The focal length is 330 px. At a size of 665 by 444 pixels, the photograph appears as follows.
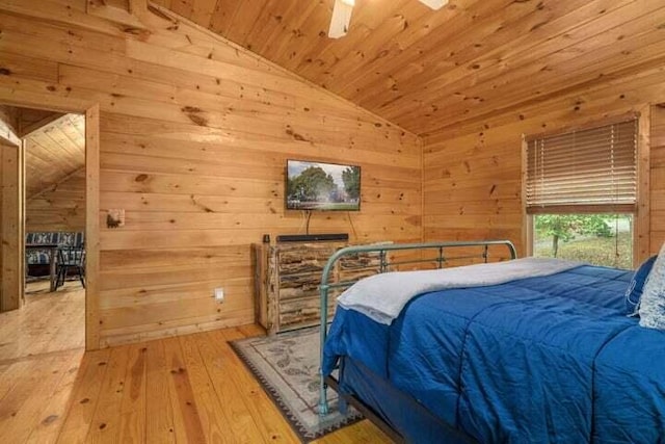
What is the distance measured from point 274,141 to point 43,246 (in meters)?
4.16

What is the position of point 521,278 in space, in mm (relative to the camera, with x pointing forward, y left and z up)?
(1711, -984, -293)

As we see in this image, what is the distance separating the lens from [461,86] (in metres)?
3.27

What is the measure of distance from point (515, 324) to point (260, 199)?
2907mm

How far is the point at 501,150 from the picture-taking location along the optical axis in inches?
144

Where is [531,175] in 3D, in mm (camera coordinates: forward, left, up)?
(3389, -2057, 483)

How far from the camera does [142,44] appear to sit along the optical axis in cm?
304

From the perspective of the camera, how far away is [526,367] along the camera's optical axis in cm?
94

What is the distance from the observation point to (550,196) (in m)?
3.24

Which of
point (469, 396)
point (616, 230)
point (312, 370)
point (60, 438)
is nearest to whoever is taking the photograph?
point (469, 396)

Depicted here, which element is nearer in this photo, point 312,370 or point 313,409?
point 313,409

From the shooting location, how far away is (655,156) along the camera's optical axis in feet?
8.44

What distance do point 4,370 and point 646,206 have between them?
16.6 feet

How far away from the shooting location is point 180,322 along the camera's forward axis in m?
3.18

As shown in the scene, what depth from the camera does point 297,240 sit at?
3.52m

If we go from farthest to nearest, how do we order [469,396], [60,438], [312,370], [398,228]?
[398,228] > [312,370] > [60,438] > [469,396]

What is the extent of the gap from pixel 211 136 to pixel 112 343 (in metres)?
2.10

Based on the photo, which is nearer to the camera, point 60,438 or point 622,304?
point 622,304

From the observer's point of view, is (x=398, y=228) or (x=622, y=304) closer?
(x=622, y=304)

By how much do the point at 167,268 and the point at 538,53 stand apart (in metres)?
3.72

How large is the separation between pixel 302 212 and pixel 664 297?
3.11 m

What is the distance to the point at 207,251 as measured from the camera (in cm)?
330

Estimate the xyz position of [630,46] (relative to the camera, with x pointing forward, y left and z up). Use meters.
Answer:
(2.36, -2.15, 1.27)
